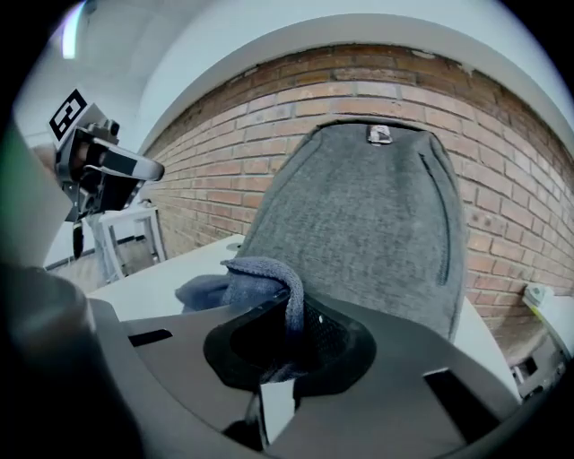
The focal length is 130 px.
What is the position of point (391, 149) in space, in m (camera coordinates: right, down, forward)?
(0.158, -0.128, 0.171)

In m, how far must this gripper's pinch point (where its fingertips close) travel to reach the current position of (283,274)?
0.015

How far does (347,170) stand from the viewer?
15.5cm

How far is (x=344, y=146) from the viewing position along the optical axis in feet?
0.694

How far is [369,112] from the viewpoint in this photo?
0.838ft

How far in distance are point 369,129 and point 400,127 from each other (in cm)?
7.0

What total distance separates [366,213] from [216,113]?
0.750 meters

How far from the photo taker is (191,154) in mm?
592

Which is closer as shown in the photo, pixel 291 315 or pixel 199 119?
pixel 291 315

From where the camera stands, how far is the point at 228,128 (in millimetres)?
450

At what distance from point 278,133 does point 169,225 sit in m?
1.159

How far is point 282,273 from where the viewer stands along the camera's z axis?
0.355ft

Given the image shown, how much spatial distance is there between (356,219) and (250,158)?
1.487ft

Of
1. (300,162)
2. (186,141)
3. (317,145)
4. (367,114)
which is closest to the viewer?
(300,162)

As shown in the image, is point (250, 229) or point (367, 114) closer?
point (250, 229)

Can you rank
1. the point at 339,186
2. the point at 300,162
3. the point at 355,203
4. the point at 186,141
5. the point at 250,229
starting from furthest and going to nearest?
the point at 186,141
the point at 300,162
the point at 250,229
the point at 339,186
the point at 355,203

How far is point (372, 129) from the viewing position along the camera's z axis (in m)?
0.212

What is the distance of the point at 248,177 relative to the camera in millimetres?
454

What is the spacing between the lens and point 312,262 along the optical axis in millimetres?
107

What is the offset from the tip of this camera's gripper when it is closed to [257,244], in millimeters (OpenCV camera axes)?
(-30, -37, 32)

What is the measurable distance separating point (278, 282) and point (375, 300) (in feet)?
0.250

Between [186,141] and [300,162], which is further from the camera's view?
[186,141]

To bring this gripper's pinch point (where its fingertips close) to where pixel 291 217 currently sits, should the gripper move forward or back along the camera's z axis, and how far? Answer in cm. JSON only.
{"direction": "forward", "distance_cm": 2.7}

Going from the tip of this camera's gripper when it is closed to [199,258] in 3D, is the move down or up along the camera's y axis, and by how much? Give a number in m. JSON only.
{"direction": "down", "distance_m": 0.030}

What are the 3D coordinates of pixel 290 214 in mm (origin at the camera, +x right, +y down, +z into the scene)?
(-3, -14, 136)

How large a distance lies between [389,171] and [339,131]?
17.8cm

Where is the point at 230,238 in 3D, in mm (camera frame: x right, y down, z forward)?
(-235, 36, 486)
